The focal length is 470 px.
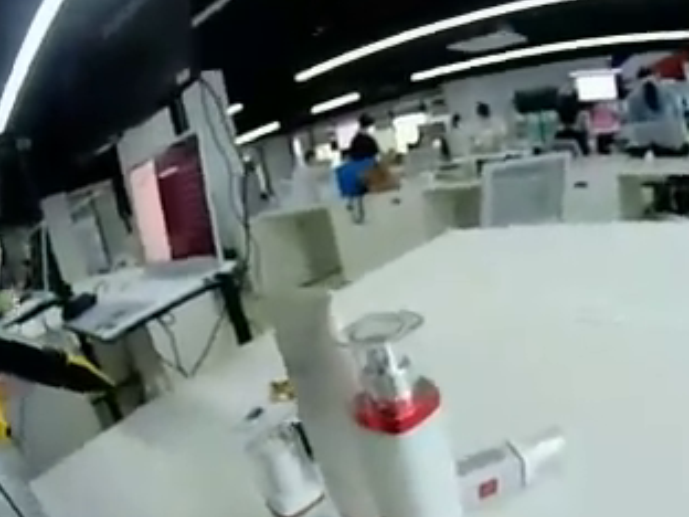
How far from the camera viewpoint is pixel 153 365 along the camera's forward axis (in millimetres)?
1950

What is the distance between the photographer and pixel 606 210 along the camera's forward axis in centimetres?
216.3

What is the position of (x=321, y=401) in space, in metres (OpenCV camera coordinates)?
(-0.014, 0.078, 0.250)

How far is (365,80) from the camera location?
566.4 centimetres

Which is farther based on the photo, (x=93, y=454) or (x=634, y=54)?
(x=634, y=54)

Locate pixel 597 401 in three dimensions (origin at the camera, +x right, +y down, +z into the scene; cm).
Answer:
(23.2, 12.5, 36.9)

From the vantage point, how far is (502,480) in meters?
0.287

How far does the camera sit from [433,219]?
2.796 m

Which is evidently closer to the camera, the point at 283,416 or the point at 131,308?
the point at 283,416

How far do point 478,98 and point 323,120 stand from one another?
6.401ft

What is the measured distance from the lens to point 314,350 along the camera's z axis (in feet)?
0.798

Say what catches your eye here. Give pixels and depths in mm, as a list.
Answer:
- pump bottle [403,449]: 210 mm
- small bottle [509,465]: 289 mm

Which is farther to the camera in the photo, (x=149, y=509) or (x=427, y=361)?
(x=427, y=361)

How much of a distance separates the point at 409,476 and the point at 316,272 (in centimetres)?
401.3

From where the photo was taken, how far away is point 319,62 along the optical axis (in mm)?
5481

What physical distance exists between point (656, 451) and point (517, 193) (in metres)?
1.722

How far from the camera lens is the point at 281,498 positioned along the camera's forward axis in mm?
215

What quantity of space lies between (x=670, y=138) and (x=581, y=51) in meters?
2.800
